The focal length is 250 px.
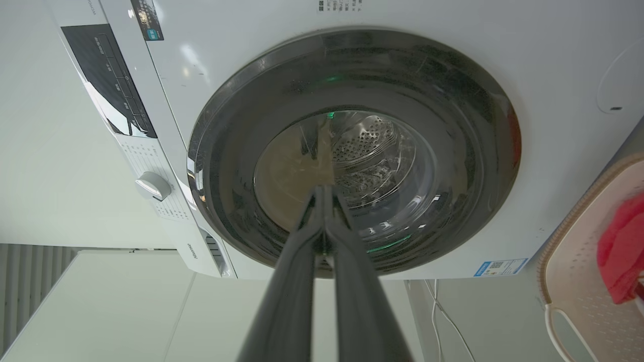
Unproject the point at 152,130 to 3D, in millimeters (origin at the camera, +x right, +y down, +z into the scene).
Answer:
(-267, -76, 393)

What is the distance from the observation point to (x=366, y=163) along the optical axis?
45.5 cm

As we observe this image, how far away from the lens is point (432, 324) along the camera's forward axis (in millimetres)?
1244

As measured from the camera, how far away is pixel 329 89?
0.302 m

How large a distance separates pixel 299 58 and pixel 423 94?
156 mm

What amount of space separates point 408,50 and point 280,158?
0.248 m

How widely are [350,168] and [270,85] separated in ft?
0.730

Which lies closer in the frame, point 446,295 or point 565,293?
point 565,293

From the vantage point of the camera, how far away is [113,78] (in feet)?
1.150

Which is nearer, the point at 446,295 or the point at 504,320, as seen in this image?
the point at 504,320

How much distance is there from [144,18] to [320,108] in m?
0.245

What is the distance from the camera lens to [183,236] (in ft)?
1.769

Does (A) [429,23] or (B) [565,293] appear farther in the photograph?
(B) [565,293]

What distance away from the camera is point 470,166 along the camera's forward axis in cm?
37.3

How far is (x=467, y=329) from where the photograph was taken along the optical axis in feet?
3.113

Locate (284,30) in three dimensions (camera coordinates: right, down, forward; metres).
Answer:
(-0.042, -0.174, 0.291)

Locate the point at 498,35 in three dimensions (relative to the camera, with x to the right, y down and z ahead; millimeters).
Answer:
(223, -177, 300)

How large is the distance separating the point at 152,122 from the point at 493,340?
3.664 feet

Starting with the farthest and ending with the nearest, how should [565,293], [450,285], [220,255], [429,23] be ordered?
[450,285] → [220,255] → [565,293] → [429,23]

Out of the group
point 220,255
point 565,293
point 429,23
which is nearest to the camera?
point 429,23

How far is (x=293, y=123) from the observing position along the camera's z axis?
341mm

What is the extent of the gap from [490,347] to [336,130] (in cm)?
93.7

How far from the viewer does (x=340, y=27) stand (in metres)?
0.288
